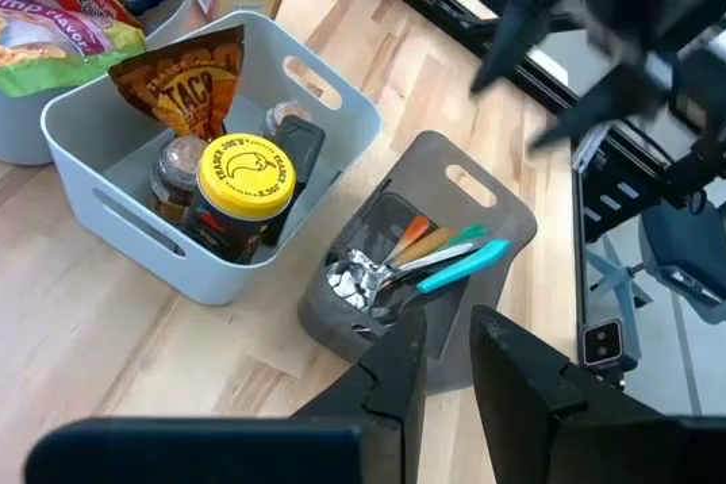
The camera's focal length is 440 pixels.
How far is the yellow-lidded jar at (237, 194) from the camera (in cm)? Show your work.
Real size ≈ 4.2 cm
Edges: (199, 168), (272, 217)
Size in the image = √((272 - 199)² + (217 - 168)²) = 88 px
Depth = focal length · real size / size in the image = 440 · 4.2 / 88 = 21.0 cm
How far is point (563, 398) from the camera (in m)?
0.062
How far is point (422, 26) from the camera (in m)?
0.626
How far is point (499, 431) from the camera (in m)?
0.083
